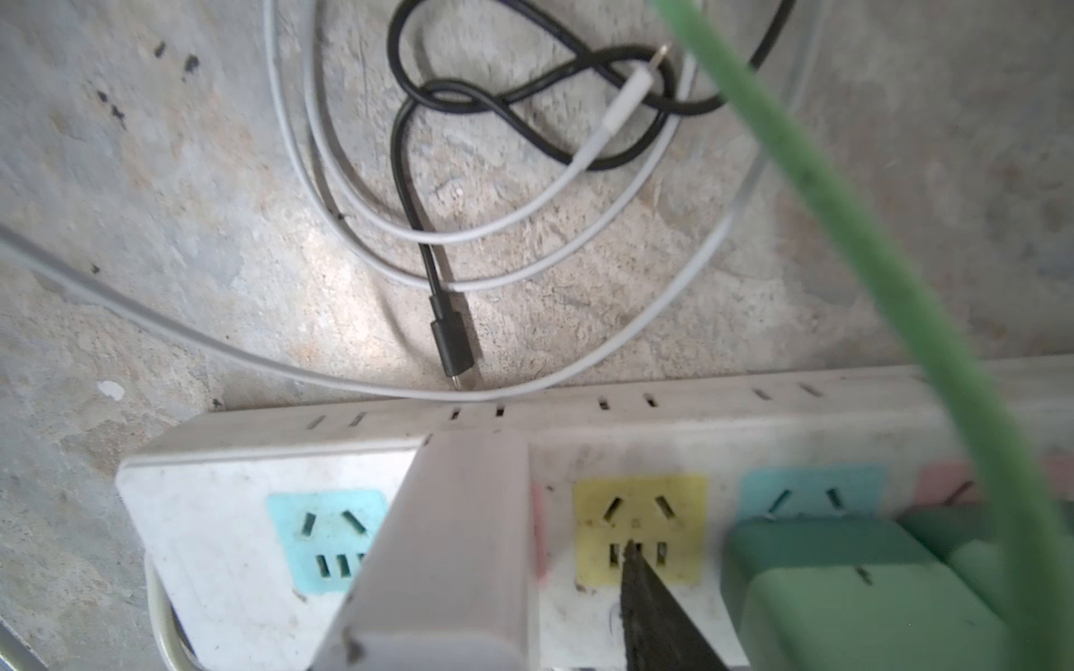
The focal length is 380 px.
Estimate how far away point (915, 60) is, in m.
0.09
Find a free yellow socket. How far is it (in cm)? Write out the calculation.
Position in the image: (650, 511)
Edges: (575, 533), (704, 528)
Size in pixels = √((704 - 575)² + (533 - 528)²) = 129 px
Actual size ≈ 3.4 cm
Depth = focal length · actual size / size in pixels = 380 · 3.4 / 129 = 10.0 cm
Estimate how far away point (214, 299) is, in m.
0.12
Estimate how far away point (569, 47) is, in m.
0.09
